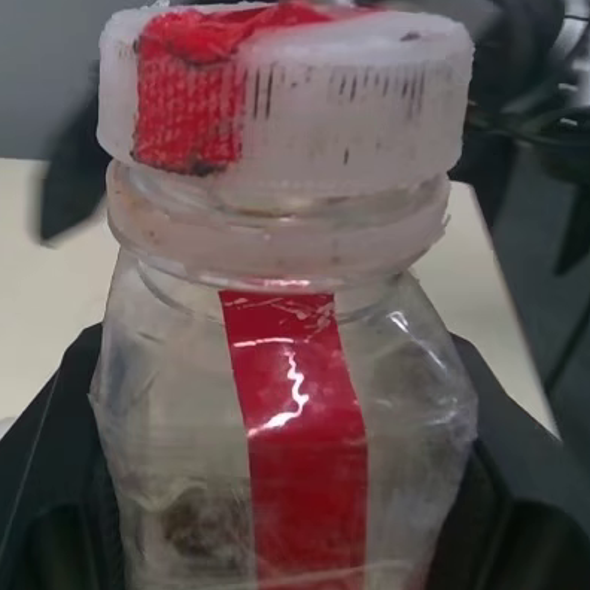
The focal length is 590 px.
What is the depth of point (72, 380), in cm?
7.3
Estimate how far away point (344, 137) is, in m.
0.057
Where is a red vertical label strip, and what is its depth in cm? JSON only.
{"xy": [304, 426], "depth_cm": 5.7}
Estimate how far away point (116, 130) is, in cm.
6.2
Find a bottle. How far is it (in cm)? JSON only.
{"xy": [285, 400], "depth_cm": 5.8}
